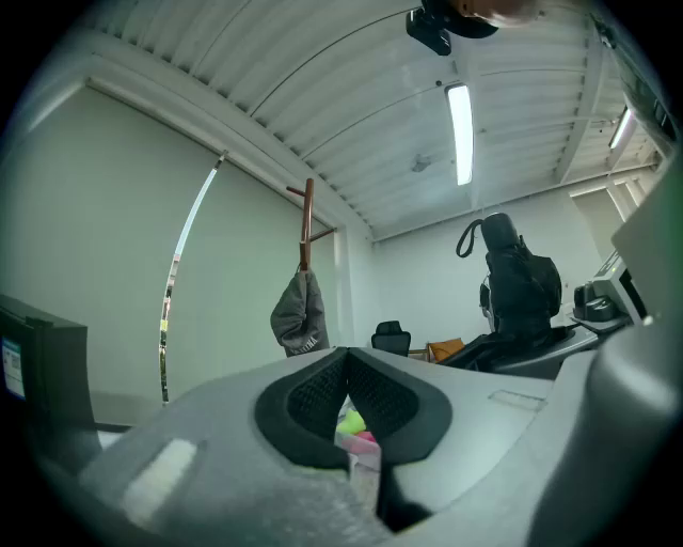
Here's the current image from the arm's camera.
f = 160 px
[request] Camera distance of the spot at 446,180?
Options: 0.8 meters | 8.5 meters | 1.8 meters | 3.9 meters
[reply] 1.8 meters
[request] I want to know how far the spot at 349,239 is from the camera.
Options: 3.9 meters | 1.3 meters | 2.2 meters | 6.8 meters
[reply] 2.2 meters
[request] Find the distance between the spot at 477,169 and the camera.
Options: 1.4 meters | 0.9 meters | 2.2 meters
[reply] 1.4 meters
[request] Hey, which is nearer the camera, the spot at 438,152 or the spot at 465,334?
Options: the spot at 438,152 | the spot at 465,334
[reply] the spot at 438,152
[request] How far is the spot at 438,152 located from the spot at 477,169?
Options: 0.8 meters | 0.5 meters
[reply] 0.5 meters
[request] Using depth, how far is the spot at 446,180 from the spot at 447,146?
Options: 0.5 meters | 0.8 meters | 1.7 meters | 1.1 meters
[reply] 0.5 meters
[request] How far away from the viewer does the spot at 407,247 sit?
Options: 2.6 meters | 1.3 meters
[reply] 2.6 meters
